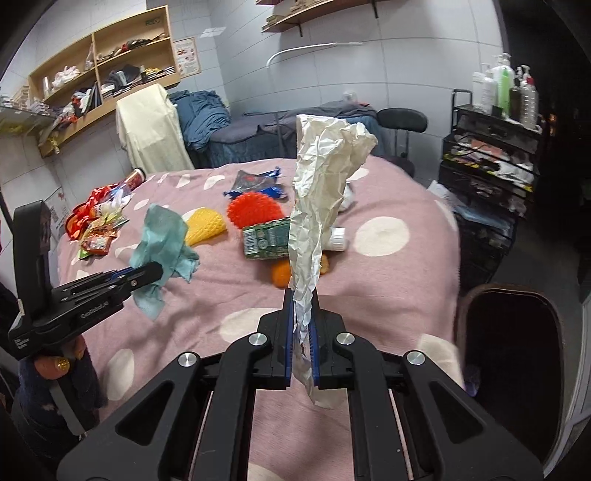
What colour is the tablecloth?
The tablecloth is pink with white spots.
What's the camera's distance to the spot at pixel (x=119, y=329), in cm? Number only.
20.8
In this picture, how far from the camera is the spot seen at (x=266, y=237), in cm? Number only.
29.1
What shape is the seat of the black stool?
Round
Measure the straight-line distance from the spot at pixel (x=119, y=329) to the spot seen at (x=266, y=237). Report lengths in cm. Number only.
24.0
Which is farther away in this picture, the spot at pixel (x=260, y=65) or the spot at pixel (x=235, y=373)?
spot at pixel (x=260, y=65)
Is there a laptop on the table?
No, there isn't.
